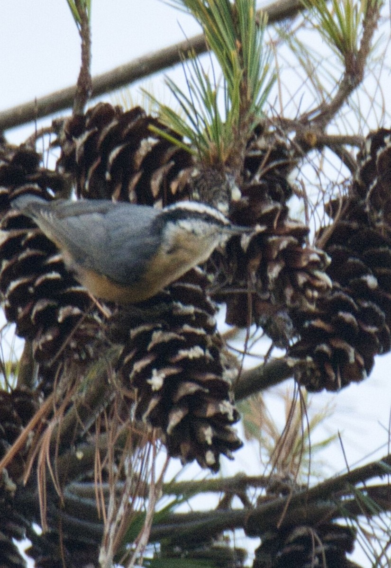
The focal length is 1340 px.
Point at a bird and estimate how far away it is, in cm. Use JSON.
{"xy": [129, 241], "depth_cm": 67.2}
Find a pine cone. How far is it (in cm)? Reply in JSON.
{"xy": [183, 374], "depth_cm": 57.9}
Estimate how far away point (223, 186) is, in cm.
59.9
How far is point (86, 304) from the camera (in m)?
0.624
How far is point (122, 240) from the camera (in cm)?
67.3
